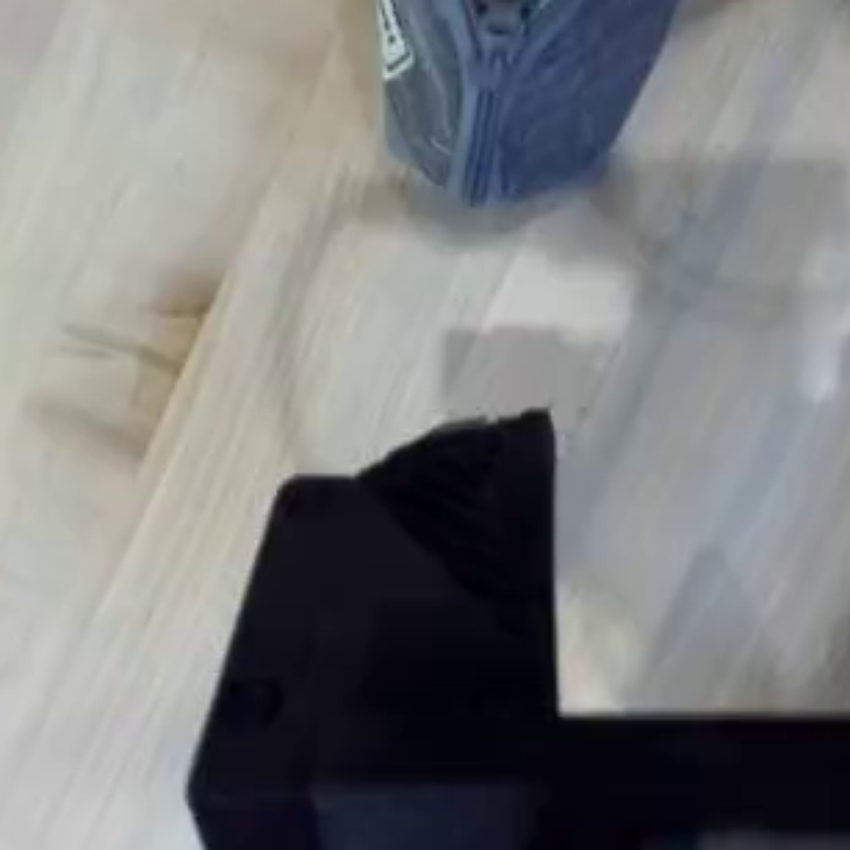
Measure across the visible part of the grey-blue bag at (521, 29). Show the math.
Physical size ≈ 8.8 cm
Endpoints: (380, 29), (665, 29)
Apparent size = 665 - 380 = 285 px
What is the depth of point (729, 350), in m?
0.36
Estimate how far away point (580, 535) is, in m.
0.37
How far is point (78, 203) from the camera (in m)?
0.36
